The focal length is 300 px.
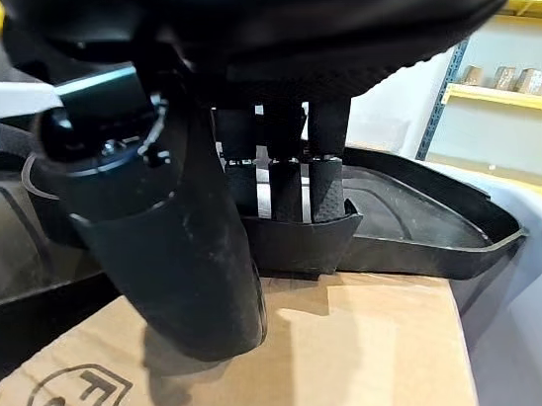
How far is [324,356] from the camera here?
10.7 cm

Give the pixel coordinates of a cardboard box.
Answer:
(335,363)

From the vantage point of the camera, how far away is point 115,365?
3.71 inches

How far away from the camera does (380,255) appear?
0.153 metres

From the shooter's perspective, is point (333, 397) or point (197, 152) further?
point (333, 397)

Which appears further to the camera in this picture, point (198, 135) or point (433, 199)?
point (433, 199)

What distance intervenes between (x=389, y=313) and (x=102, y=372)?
11.3 cm

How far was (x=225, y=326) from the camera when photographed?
79mm

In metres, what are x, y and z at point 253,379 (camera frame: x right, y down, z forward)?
(-0.006, 0.058, 0.096)

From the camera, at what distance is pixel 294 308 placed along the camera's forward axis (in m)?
0.126

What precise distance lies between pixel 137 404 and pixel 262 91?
94 mm

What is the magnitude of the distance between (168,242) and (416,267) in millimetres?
144

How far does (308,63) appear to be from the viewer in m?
0.054

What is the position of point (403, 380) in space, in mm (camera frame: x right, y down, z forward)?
(45, 62, 104)

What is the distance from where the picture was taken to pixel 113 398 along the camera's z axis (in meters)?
0.085

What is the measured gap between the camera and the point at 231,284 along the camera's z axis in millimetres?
74

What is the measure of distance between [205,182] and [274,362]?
74mm

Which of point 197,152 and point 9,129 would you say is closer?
point 197,152
